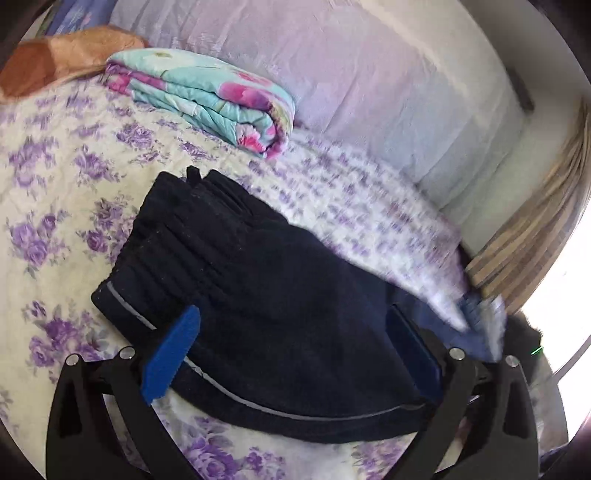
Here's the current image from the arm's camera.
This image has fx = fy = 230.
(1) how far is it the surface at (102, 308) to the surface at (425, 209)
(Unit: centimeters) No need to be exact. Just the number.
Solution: 105
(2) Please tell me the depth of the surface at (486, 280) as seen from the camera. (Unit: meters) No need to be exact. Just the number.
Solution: 0.72
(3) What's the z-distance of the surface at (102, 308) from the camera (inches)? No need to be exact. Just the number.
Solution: 3
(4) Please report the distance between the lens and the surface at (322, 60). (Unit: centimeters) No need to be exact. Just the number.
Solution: 58
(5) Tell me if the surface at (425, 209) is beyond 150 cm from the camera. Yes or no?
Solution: no
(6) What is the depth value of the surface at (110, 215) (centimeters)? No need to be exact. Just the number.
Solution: 13
